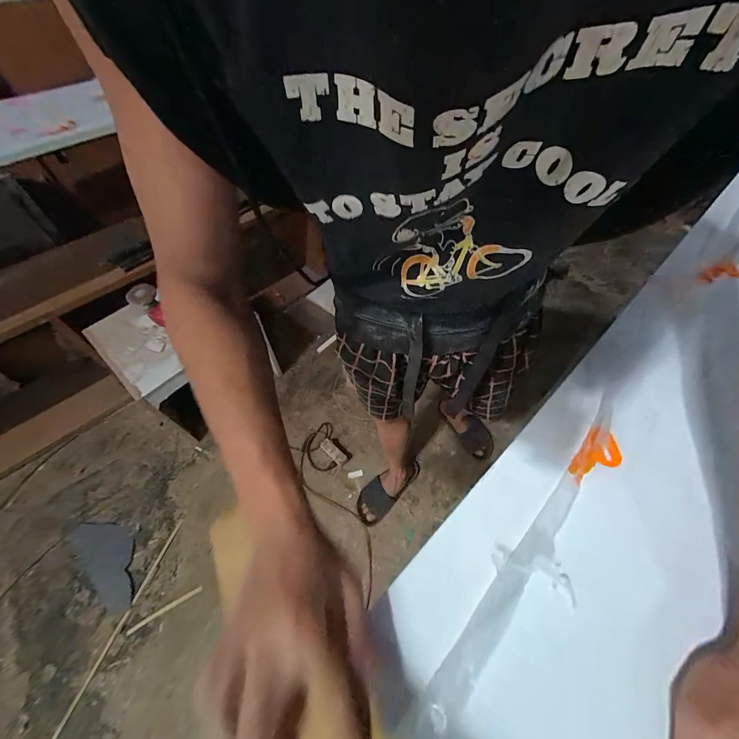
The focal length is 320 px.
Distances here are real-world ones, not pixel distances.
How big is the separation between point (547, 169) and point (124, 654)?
146.2 centimetres

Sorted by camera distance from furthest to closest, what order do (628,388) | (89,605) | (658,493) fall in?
(89,605), (628,388), (658,493)

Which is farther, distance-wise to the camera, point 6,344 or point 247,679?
point 6,344

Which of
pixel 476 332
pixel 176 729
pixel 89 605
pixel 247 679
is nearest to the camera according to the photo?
pixel 247 679

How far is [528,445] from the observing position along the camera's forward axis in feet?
1.133

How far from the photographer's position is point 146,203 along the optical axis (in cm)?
25.4

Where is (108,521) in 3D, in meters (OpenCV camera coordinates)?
(-0.942, 0.549, 1.172)

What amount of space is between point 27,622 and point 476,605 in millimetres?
1504

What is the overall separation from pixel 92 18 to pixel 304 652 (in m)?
0.359

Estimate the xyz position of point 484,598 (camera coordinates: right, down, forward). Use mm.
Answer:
(95, 188, 267)

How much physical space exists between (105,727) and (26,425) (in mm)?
1569

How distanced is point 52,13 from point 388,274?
1.932 metres

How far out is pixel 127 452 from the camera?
1.350 metres

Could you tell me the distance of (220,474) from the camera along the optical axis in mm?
1270

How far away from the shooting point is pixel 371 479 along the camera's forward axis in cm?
119.9

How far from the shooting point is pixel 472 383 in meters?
0.548

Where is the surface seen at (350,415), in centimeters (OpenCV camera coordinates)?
(-7.8, 18.7, 133.2)

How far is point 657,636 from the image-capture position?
0.250 metres

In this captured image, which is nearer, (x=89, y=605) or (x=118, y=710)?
(x=118, y=710)

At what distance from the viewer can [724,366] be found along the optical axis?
0.382 m

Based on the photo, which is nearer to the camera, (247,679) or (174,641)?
(247,679)

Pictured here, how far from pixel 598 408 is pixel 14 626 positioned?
1.684 meters

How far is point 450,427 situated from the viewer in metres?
1.275
